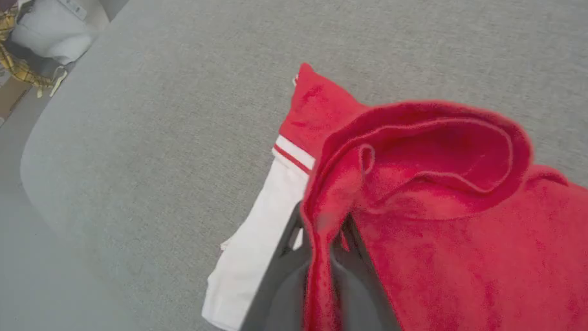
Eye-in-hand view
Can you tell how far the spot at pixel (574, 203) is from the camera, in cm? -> 15
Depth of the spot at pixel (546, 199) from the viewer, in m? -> 0.15
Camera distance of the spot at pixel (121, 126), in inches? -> 14
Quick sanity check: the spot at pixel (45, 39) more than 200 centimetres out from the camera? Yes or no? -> no
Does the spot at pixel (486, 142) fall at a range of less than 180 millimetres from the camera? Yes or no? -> yes
